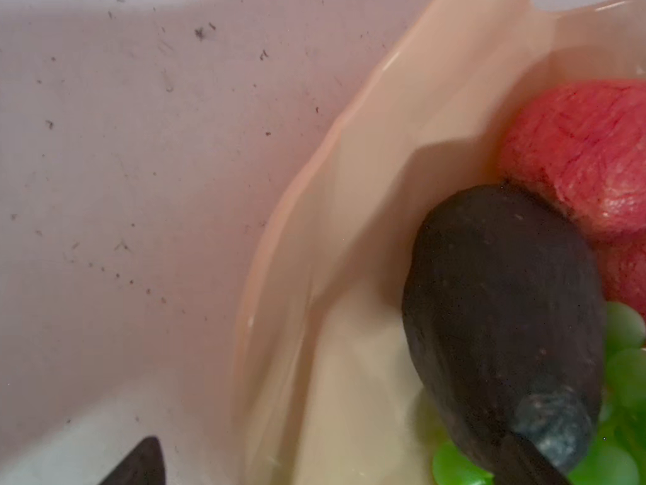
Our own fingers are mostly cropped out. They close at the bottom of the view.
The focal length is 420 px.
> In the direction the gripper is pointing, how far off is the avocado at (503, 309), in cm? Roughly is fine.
Something like 3 centimetres.
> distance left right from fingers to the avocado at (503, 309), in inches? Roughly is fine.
Best guess: 2 inches right.
